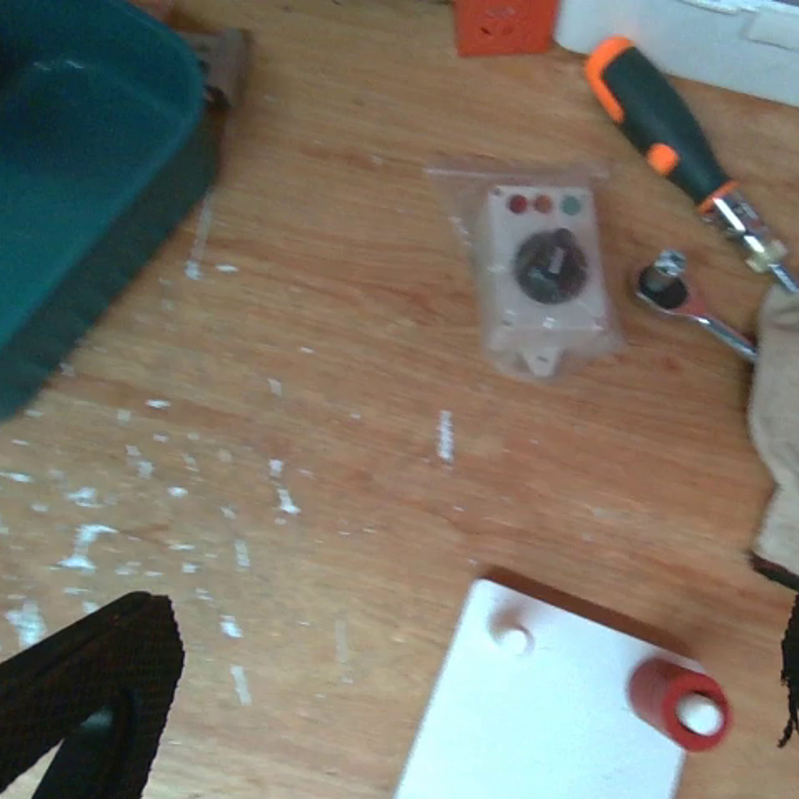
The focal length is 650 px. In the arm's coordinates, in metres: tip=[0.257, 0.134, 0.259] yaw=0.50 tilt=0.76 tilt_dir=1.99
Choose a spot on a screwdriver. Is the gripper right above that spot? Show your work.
Screwdriver: at (635, 92)
Going straight down, the gripper lands at: (454, 596)
Error right in the picture ≈ 0.104 m
Error up in the picture ≈ 0.282 m
Picture right, in the arm's axes = (cos(yaw), sin(yaw)) = (cos(0.50), sin(0.50)) = (0.878, 0.479)
Picture up, in the arm's axes = (-sin(yaw), cos(yaw)) = (-0.479, 0.878)
Move = error right · picture right + error up · picture up = 0.104 · (0.878, 0.479) + 0.282 · (-0.479, 0.878) = (-0.044, 0.297) m
Target = tip + move = (0.257, 0.134) + (-0.044, 0.297) = (0.213, 0.431) m
Distance to move = √((-0.044)² + 0.297²) = 0.300 m
Lined up (within 0.02 m)? 0.300 ≥ 0.02, so no
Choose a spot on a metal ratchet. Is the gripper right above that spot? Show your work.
Metal ratchet: at (660, 283)
Going straight down, the gripper lands at: (454, 596)
Error right in the picture ≈ 0.113 m
Error up in the picture ≈ 0.165 m
Picture right, in the arm's axes = (cos(yaw), sin(yaw)) = (cos(0.50), sin(0.50)) = (0.878, 0.479)
Picture up, in the arm's axes = (-sin(yaw), cos(yaw)) = (-0.479, 0.878)
Move = error right · picture right + error up · picture up = 0.113 · (0.878, 0.479) + 0.165 · (-0.479, 0.878) = (0.020, 0.199) m
Target = tip + move = (0.257, 0.134) + (0.020, 0.199) = (0.277, 0.333) m
Distance to move = √(0.020² + 0.199²) = 0.200 m
Lined up (within 0.02 m)? 0.200 ≥ 0.02, so no
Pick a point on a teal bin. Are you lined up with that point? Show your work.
Teal bin: at (84, 153)
Going straight down, the gripper lands at: (454, 596)
Error right in the picture ≈ -0.219 m
Error up in the picture ≈ 0.248 m
Picture right, in the arm's axes = (cos(yaw), sin(yaw)) = (cos(0.50), sin(0.50)) = (0.878, 0.479)
Picture up, in the arm's axes = (-sin(yaw), cos(yaw)) = (-0.479, 0.878)
Move = error right · picture right + error up · picture up = -0.219 · (0.878, 0.479) + 0.248 · (-0.479, 0.878) = (-0.311, 0.113) m
Target = tip + move = (0.257, 0.134) + (-0.311, 0.113) = (-0.054, 0.247) m
Distance to move = √((-0.311)² + 0.113²) = 0.331 m
Lined up (within 0.02 m)? 0.331 ≥ 0.02, so no
